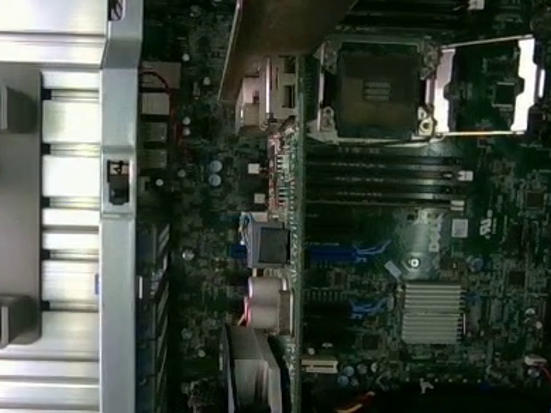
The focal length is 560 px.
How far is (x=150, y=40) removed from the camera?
38.4cm

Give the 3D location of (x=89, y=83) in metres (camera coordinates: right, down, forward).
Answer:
(-0.136, -0.090, 0.400)

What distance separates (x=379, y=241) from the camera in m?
0.412

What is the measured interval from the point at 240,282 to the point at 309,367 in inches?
3.12

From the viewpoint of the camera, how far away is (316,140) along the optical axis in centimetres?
40.1

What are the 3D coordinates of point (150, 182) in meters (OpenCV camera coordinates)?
(-0.087, -0.016, 0.380)

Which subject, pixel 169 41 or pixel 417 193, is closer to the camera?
pixel 169 41

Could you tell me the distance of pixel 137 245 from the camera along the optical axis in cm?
24.8

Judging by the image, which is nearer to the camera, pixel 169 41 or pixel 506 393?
pixel 169 41

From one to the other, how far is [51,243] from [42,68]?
12.9cm

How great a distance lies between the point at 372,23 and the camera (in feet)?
1.315

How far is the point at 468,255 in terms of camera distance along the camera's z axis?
421mm

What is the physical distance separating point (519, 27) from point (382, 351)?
0.251 m

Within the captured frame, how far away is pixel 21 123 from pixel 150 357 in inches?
7.89

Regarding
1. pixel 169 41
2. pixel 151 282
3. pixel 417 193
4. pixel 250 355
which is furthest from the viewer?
pixel 417 193

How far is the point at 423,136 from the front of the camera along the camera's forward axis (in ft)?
1.338

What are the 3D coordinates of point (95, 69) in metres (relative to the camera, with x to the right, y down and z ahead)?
(-0.132, -0.100, 0.400)

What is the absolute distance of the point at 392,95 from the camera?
15.94 inches

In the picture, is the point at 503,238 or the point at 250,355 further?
the point at 503,238

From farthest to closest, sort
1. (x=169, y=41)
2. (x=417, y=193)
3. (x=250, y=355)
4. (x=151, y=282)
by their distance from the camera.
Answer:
1. (x=417, y=193)
2. (x=169, y=41)
3. (x=151, y=282)
4. (x=250, y=355)

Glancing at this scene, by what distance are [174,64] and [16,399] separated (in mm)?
282

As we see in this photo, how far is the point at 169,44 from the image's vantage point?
1.268 feet

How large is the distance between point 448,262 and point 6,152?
33.5cm
